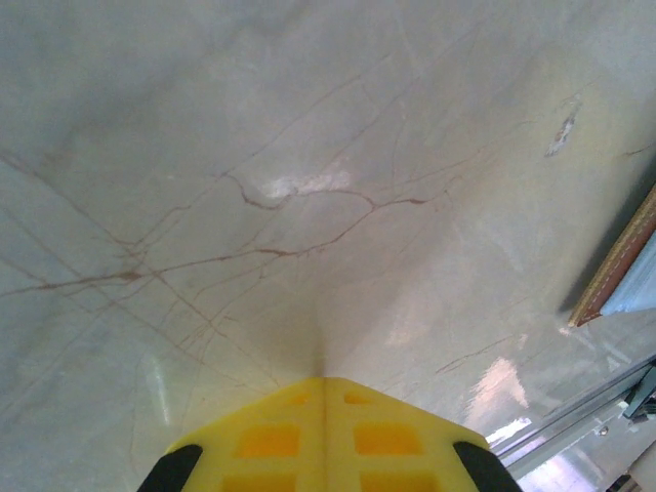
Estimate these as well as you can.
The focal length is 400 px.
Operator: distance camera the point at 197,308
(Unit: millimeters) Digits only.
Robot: 64
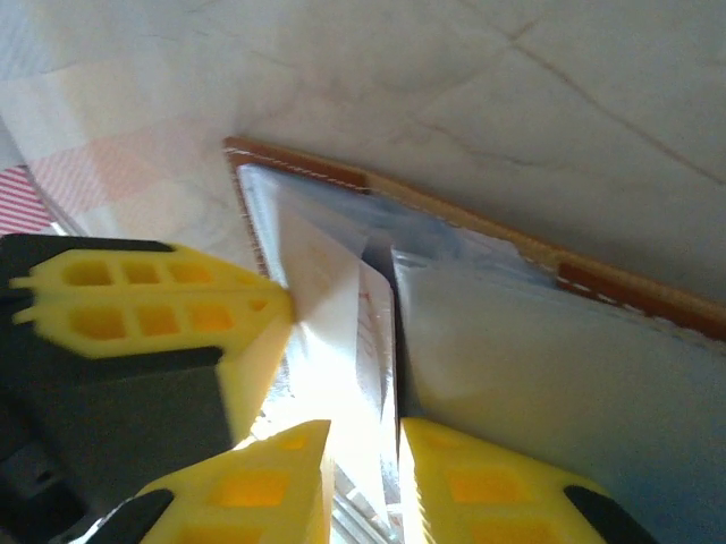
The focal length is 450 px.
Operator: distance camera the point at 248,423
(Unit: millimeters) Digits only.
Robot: 112
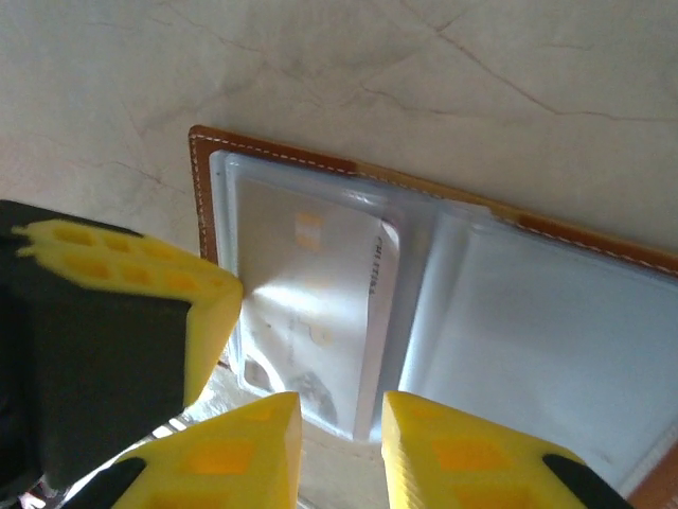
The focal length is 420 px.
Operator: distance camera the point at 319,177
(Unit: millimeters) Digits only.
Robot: 114
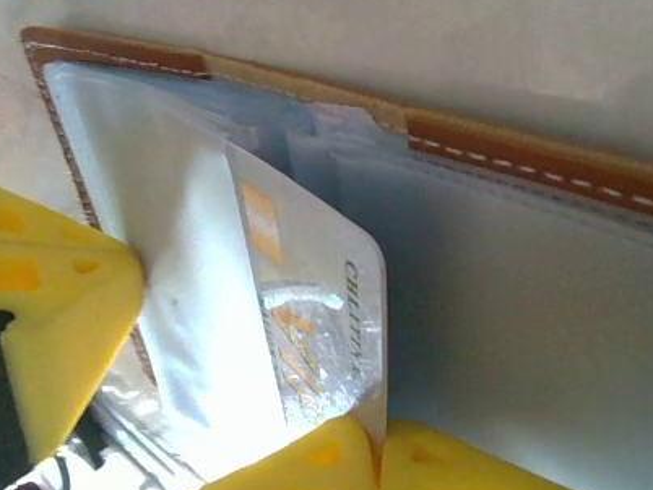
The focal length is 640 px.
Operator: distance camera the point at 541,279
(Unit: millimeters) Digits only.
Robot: 75
